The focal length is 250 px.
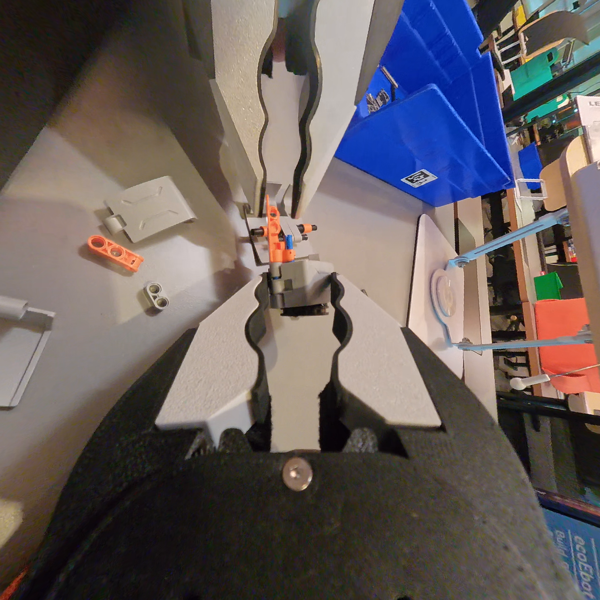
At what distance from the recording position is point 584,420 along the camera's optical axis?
930 mm

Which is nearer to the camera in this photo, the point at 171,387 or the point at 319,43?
the point at 171,387

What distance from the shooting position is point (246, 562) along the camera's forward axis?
3.9 cm

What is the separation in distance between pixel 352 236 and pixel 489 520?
0.25 metres

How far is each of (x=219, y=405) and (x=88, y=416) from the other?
94 mm

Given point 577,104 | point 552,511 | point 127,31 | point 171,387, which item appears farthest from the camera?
point 577,104

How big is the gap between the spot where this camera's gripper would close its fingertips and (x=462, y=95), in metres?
0.47

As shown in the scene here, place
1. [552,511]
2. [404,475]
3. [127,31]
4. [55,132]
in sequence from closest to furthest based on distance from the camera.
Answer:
[404,475] < [55,132] < [127,31] < [552,511]

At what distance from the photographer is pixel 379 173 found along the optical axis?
30.4 centimetres

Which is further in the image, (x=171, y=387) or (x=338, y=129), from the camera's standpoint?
(x=338, y=129)

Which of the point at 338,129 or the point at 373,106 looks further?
the point at 373,106

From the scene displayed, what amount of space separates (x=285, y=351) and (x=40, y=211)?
0.503ft

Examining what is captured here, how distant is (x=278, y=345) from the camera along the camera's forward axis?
0.19 meters

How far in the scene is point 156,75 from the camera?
0.16 meters

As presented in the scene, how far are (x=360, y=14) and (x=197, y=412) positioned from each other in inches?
6.49

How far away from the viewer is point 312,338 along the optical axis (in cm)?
21.0

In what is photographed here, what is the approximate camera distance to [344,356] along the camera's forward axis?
0.08 meters

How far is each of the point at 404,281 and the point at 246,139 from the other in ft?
0.86

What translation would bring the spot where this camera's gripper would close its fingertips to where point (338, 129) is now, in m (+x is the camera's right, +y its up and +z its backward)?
(0.019, 0.073, 0.023)

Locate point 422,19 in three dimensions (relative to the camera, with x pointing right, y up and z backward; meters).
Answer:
(0.153, 0.349, -0.314)

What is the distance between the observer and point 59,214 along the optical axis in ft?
0.39

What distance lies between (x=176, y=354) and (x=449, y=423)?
80 mm

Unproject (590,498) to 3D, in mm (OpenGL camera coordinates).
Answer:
(1076, -738, -934)

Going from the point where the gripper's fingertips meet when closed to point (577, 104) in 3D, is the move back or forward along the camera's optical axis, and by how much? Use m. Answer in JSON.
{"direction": "forward", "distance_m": 0.149}

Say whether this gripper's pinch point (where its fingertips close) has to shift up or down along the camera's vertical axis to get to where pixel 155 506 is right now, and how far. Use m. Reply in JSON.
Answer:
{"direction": "down", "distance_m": 0.052}

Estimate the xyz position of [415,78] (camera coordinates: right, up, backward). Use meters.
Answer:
(0.179, 0.343, -0.390)

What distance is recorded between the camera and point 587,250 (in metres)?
0.24
